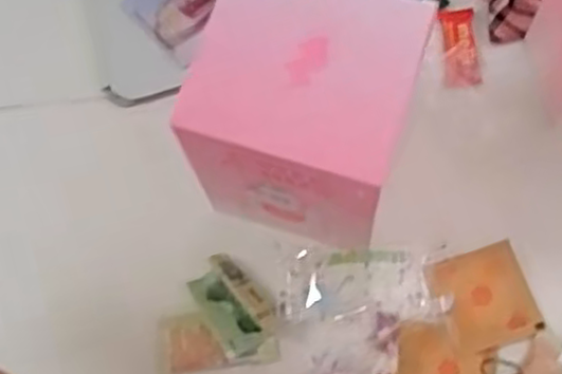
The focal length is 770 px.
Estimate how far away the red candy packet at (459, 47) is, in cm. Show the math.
Opposite edges: (455, 8), (464, 88)
Real size ≈ 6.2 cm
Size in the image = sqrt((464 - 455)^2 + (88 - 8)^2) = 81 px
Depth = focal length * real size / size in the image = 770 * 6.2 / 81 = 58.9 cm
